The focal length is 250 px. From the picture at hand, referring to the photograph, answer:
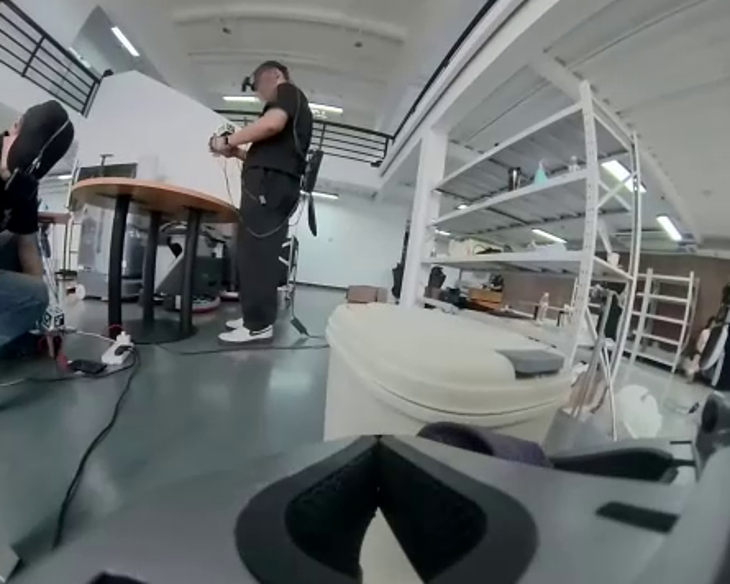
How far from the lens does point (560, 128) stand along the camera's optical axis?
1.12 metres

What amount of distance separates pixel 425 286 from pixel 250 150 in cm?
213.2

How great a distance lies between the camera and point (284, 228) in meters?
1.31

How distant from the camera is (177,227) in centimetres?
176.7

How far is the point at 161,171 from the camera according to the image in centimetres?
285.4

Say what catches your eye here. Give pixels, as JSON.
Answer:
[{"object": "cloth", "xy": [481, 442]}]

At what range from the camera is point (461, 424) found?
0.13 metres

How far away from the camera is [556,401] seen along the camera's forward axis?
6.29 inches

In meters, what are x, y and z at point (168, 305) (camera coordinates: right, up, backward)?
(-1.616, -0.088, -1.733)

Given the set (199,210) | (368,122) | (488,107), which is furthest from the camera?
(368,122)

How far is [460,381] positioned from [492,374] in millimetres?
24

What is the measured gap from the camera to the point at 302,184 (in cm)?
138.2

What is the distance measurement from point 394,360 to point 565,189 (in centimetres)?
159.0

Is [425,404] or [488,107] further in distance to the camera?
[488,107]

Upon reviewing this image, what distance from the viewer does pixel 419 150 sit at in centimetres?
324.2

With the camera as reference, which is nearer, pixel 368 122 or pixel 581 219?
pixel 581 219

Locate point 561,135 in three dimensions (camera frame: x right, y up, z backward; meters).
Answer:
(1.221, 1.018, -1.175)

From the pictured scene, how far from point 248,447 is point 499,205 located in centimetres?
201.3
